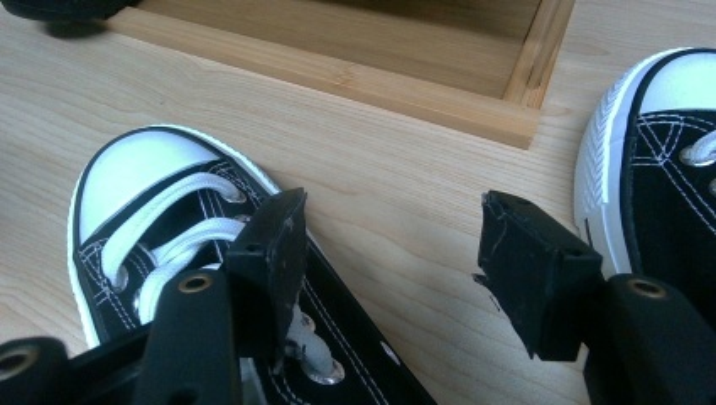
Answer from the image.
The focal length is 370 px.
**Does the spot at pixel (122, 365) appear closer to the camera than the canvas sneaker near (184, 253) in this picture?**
Yes.

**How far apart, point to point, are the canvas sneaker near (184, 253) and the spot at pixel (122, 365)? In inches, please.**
~2.4 inches.

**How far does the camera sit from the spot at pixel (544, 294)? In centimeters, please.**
~7.2 centimeters.

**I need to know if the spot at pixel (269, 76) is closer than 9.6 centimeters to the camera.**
No.

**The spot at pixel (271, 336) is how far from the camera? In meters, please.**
~0.074 meters.

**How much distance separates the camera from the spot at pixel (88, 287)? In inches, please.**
~5.2 inches.

